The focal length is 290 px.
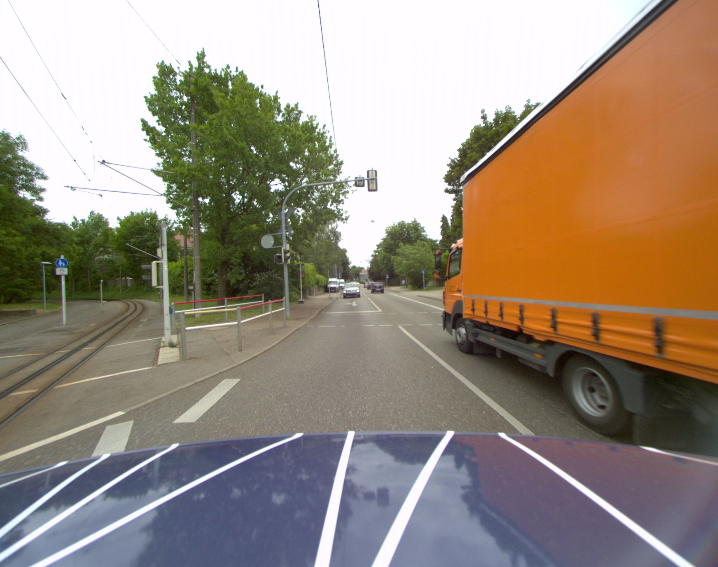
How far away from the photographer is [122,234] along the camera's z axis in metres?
41.6

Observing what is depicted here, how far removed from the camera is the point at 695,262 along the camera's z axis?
6.36ft

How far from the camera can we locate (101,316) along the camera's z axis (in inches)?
715

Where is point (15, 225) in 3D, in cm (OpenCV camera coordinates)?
(-2363, -397, 1961)

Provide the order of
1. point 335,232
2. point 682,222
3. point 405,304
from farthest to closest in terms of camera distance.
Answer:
point 335,232 > point 405,304 > point 682,222

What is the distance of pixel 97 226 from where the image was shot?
189ft

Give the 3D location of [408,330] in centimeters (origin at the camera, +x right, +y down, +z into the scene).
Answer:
(161, 152, 955)

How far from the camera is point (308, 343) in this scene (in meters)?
7.85

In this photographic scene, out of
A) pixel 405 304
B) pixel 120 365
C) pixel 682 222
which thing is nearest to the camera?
pixel 682 222

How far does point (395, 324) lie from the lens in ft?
34.9

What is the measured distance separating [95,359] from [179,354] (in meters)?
2.41

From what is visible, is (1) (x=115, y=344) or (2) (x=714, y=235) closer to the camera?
(2) (x=714, y=235)

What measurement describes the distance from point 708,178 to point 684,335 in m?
0.98

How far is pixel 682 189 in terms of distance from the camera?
78.9 inches

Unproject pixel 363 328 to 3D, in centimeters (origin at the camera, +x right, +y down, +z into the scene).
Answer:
(14, 161, 1057)

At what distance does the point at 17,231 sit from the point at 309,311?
80.0 ft

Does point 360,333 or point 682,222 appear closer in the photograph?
point 682,222

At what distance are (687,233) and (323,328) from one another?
9595 mm

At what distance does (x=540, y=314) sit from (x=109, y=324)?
18204 mm

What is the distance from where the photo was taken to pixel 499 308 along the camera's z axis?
4.43 m

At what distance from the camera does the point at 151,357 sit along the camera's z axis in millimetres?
6785

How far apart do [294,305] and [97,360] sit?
1449 centimetres

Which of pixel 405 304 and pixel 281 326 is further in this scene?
pixel 405 304
